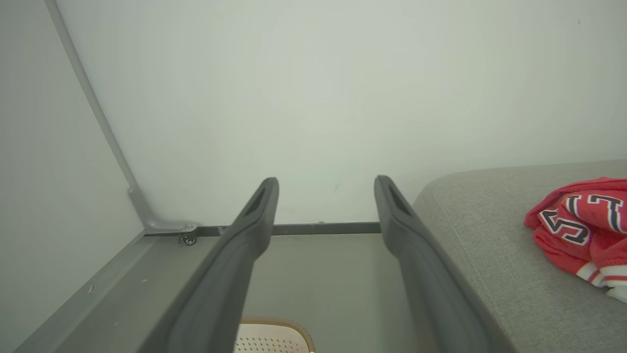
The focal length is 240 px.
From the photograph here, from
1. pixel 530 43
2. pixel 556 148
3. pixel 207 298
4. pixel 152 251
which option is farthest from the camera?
pixel 152 251

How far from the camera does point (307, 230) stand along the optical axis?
37.72 inches

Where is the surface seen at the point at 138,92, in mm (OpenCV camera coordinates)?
(-577, -336, 784)

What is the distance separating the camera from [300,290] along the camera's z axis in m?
0.750

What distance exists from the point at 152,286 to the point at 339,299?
65.8 cm

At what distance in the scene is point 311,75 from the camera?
0.674 meters

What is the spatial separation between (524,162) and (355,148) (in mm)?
500

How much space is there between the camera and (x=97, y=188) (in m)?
0.827

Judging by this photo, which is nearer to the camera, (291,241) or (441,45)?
(441,45)

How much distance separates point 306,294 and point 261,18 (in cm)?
77.7

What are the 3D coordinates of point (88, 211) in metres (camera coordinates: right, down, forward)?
(-0.758, 0.058, 0.794)

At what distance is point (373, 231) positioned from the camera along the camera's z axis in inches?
36.04

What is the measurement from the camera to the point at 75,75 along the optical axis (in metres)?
0.767

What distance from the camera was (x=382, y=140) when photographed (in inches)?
29.03

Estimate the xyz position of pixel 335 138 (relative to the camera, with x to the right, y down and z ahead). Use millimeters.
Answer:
(68, -177, 758)

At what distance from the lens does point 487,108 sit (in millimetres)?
645

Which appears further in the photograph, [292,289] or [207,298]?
[292,289]

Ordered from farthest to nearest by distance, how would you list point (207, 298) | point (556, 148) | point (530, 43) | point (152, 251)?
point (152, 251), point (556, 148), point (530, 43), point (207, 298)

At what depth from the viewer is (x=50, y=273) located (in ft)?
2.207

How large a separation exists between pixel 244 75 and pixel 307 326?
2.393ft

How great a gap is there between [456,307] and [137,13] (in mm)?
967

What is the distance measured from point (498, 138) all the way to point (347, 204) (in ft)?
1.608

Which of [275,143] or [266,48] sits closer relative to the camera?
[266,48]
